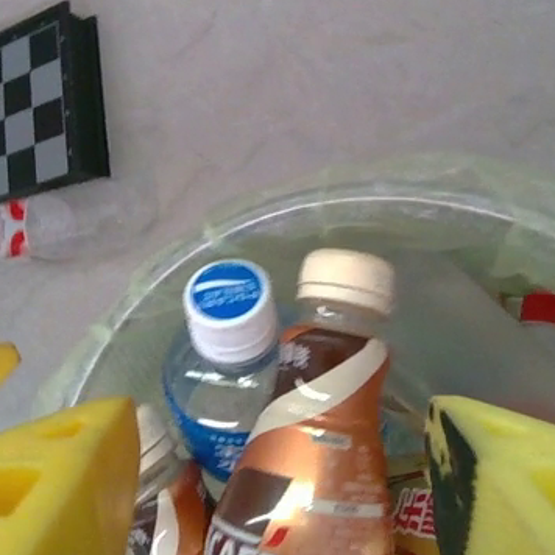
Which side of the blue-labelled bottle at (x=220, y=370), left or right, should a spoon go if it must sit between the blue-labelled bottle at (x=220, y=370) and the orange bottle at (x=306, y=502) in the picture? right
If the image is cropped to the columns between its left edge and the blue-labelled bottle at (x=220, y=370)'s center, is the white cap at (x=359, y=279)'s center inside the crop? no
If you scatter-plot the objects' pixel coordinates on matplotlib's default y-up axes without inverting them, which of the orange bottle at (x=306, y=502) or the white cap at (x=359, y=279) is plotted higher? the orange bottle
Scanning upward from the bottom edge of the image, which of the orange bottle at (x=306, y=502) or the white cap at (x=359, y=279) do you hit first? the orange bottle
